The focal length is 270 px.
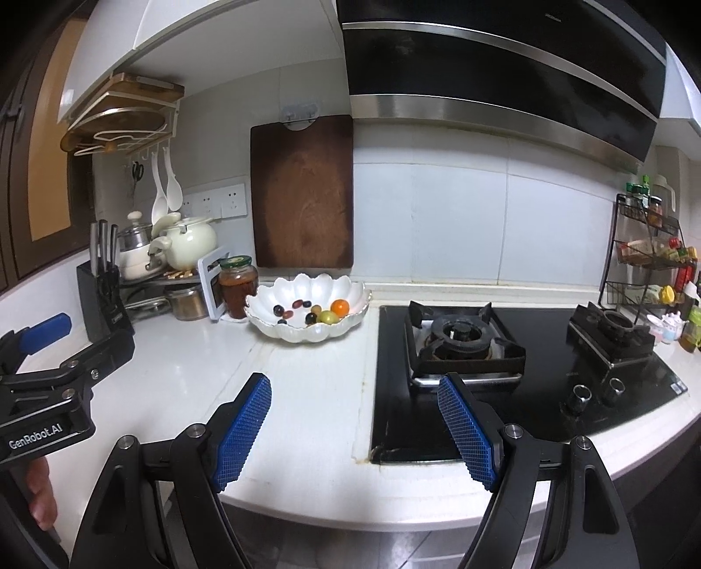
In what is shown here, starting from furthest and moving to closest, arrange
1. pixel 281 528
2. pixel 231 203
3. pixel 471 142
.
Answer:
pixel 231 203
pixel 471 142
pixel 281 528

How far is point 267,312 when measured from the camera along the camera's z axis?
62.7cm

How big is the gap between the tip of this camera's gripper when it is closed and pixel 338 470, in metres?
0.228

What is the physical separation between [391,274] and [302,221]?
0.272 m

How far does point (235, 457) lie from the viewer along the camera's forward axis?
7.4cm

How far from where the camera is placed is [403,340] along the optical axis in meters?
0.543

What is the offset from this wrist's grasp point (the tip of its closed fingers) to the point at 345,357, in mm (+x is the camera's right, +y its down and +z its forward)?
(-17, 70, 369)

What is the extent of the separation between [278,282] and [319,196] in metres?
0.244

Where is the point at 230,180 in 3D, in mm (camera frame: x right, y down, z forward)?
(-346, -338, 646)

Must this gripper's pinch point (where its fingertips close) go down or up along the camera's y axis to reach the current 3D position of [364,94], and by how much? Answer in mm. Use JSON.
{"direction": "up", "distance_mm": 458}

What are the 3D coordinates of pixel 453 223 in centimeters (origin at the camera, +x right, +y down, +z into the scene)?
(25.5, -20.0, 64.1)

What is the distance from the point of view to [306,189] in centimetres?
61.8

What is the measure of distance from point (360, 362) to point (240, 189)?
1.828ft

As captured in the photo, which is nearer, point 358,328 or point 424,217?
point 358,328

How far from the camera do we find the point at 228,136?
592mm

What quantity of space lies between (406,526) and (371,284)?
0.589 m

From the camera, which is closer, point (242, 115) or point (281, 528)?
point (281, 528)

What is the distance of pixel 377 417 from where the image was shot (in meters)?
0.354

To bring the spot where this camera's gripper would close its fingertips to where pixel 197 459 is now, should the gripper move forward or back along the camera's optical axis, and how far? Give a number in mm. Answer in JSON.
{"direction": "back", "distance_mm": 70}

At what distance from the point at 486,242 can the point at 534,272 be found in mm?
192

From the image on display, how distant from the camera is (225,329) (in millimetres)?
602

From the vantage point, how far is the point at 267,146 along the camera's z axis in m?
0.580

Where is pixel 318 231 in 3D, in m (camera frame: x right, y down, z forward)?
(-0.089, -0.174, 0.658)

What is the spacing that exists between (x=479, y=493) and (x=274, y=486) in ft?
0.791

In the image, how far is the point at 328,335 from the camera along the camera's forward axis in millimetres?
509

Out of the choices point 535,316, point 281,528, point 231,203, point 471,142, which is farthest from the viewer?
point 231,203
